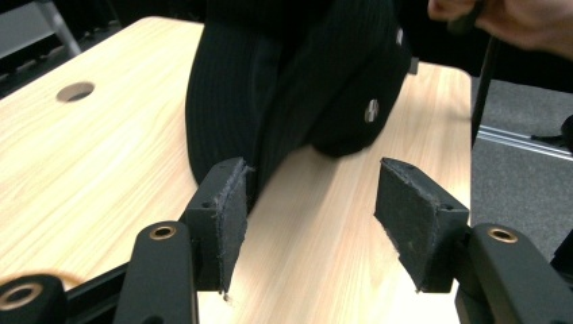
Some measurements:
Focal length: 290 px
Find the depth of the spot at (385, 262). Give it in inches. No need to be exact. Its depth is about 10 inches.
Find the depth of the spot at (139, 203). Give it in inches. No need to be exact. Its depth is about 11 inches.
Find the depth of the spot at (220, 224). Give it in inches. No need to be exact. Its depth is about 3 inches.
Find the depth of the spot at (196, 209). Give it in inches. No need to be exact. Its depth is about 3 inches.
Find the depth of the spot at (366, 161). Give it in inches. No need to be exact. Its depth is about 13 inches.
